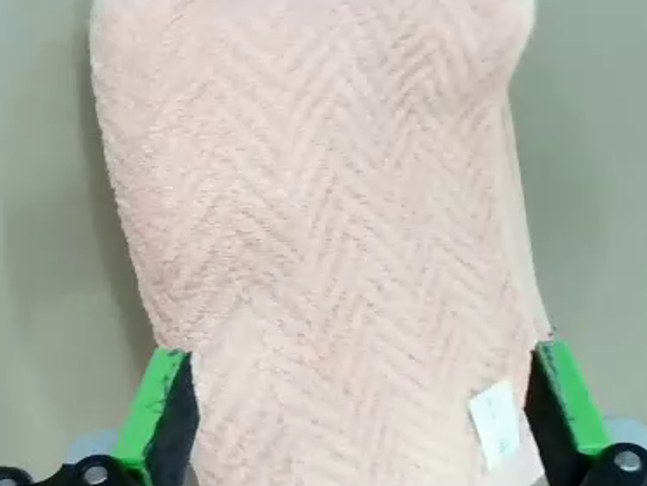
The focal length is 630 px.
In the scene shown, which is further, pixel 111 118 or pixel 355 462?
pixel 355 462

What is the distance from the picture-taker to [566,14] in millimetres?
453

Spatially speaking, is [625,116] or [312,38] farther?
[625,116]

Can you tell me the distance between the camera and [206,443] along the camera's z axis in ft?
0.71

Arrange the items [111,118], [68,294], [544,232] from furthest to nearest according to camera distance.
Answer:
[544,232] > [68,294] > [111,118]

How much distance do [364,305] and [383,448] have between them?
60 mm

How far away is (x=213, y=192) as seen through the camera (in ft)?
0.73

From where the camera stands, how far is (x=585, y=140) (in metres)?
0.45

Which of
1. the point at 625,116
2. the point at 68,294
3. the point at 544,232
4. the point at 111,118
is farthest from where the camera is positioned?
the point at 625,116

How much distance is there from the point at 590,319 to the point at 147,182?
1.124 feet

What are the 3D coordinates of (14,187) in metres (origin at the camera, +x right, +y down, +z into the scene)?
(-0.123, -0.020, 0.228)

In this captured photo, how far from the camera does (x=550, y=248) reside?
40.9 cm

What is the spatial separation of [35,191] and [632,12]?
54.7 centimetres

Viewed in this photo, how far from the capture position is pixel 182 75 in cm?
22.0

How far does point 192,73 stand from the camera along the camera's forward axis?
22.2 centimetres

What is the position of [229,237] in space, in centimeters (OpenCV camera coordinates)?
(-3.4, -0.2, 22.4)

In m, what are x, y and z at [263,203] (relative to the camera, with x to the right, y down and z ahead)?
(-0.022, -0.014, 0.230)

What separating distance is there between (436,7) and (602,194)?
0.27 meters

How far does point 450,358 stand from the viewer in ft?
0.90

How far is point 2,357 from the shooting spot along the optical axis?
22.0 cm

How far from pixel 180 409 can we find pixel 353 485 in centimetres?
12.6

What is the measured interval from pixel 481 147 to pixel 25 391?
233 mm
